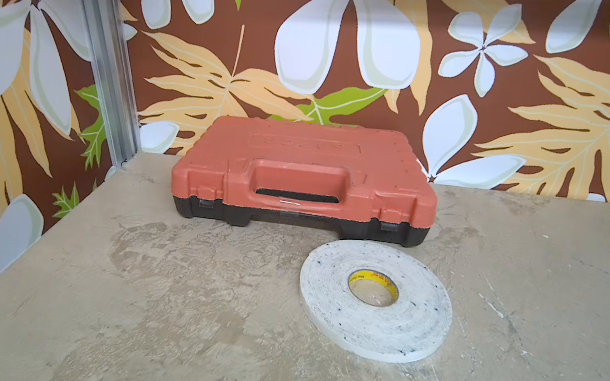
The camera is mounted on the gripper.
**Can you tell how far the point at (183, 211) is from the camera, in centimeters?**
About 34.8cm.

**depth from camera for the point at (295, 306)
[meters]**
About 0.273m.

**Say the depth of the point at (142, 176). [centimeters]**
About 42.4cm.

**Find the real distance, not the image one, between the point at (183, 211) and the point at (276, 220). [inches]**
About 4.0in.

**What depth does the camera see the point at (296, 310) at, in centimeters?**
About 26.9cm.

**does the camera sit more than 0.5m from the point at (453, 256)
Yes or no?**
No.

